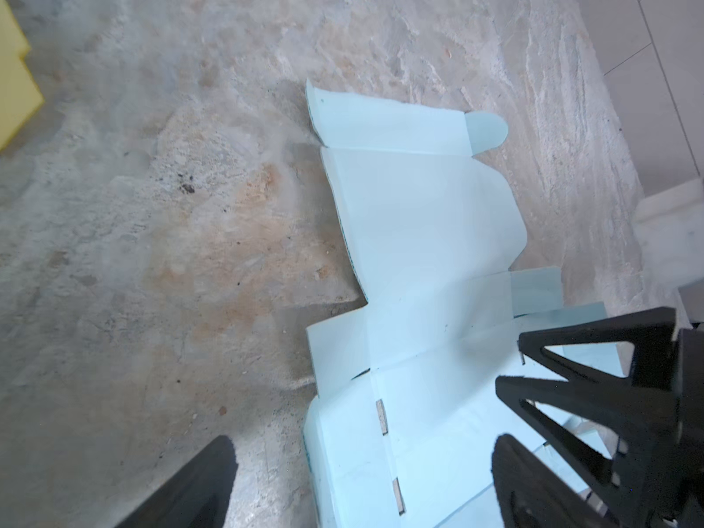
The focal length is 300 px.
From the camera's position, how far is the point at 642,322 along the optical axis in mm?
153

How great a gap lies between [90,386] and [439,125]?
0.921ft

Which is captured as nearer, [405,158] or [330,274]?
[330,274]

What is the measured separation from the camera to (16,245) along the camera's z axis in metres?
0.130

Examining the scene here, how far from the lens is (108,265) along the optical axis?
0.141m

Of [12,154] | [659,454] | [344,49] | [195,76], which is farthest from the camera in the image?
[344,49]

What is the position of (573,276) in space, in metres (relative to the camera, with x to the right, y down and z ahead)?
(0.239, 0.014, 0.309)

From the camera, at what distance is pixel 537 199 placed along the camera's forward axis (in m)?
0.307

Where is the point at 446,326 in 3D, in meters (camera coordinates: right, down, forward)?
(0.071, 0.045, 0.218)

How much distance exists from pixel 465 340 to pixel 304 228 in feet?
0.476

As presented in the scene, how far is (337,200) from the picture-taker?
20.1 centimetres

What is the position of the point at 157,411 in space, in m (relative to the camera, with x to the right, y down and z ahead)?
(-0.089, 0.063, 0.136)

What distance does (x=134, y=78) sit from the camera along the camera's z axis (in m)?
0.164

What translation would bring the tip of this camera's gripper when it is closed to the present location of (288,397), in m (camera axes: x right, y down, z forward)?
(-0.038, 0.013, 0.070)

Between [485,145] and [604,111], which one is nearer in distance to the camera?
[485,145]

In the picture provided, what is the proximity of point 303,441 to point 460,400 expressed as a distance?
118 mm

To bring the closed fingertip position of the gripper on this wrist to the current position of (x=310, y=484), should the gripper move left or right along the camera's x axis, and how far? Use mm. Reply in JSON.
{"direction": "left", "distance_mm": 25}

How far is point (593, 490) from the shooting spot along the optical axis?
140mm

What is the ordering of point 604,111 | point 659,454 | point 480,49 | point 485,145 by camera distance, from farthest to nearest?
point 604,111 → point 480,49 → point 485,145 → point 659,454

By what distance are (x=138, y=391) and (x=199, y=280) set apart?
0.175 ft

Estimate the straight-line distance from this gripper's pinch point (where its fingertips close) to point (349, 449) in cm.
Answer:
8.7

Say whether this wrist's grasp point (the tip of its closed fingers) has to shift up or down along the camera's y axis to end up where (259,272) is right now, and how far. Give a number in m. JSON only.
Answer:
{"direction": "up", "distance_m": 0.051}

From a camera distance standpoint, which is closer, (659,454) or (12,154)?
(659,454)

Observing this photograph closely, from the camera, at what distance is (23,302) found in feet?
0.415

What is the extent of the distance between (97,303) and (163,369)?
0.040 m

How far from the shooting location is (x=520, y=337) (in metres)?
0.202

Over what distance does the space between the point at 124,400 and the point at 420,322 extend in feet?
0.555
